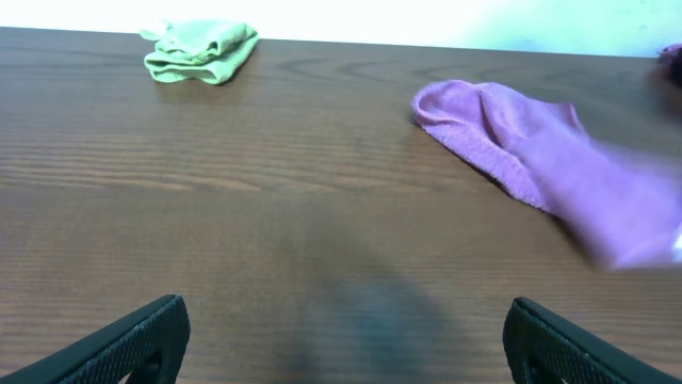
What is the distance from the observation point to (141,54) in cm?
49.4

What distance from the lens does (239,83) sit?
454 mm

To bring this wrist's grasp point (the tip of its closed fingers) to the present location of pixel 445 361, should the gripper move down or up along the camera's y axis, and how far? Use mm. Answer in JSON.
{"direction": "down", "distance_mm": 75}

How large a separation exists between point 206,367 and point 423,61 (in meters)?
0.499

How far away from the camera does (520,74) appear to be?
0.531 m

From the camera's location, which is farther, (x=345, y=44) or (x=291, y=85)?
(x=345, y=44)

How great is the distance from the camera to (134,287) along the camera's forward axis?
0.796 feet

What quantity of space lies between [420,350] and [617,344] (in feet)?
0.459

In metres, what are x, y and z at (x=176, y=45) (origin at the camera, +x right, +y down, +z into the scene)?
(-0.209, -0.184, 0.428)

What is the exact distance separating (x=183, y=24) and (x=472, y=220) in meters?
0.451

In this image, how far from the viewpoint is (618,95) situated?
503 mm

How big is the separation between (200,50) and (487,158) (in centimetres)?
36.1

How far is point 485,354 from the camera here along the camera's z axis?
226mm

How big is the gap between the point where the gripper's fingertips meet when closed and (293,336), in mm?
148

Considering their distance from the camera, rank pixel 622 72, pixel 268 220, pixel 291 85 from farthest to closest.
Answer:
pixel 622 72 → pixel 291 85 → pixel 268 220

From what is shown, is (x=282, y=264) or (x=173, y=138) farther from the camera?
(x=173, y=138)

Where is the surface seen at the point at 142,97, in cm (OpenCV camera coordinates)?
(-24.4, -11.5, 41.5)

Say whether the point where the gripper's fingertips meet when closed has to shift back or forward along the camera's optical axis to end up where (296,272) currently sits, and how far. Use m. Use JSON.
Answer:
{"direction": "forward", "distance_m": 0.165}

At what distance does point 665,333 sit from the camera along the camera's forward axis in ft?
0.804

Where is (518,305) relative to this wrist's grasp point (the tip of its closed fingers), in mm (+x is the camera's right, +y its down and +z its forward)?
(46, -4, -6)

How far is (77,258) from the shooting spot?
0.256 m

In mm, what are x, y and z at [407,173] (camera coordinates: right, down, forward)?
(64, -20, 348)

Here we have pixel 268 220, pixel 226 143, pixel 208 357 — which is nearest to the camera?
pixel 208 357

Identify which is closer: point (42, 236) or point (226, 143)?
point (42, 236)

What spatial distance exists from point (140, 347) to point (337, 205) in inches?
9.47

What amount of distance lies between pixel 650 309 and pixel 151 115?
1.638ft

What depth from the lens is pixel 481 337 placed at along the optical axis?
234 mm
